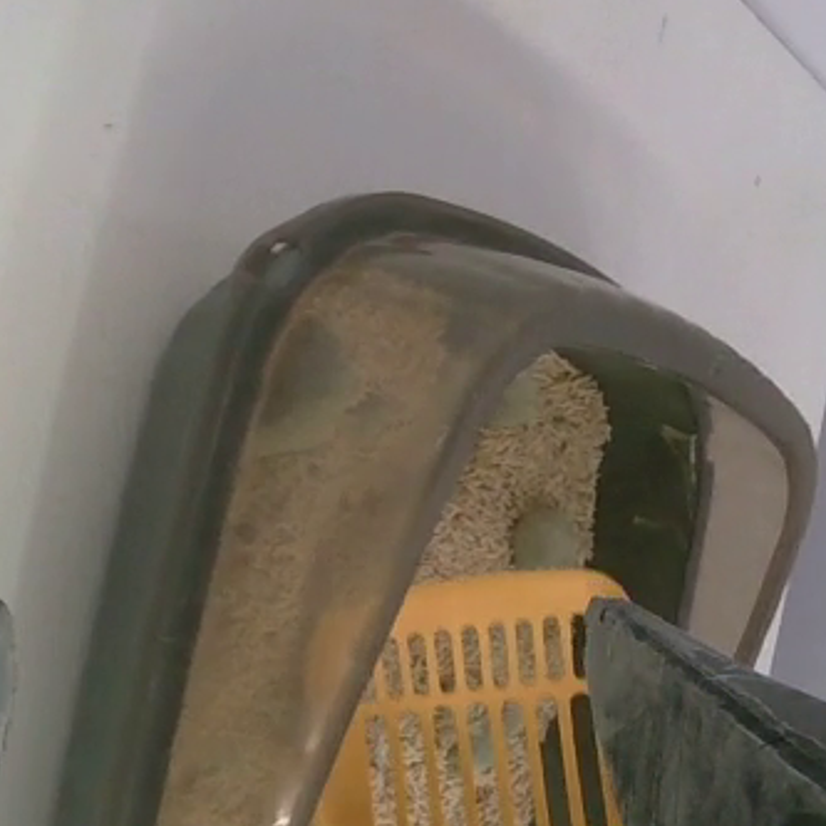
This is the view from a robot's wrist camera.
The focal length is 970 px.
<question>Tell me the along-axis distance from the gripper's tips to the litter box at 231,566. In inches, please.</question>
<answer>2.1 inches.</answer>
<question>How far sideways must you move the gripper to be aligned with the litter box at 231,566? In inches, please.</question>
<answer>0.6 inches to the left.</answer>
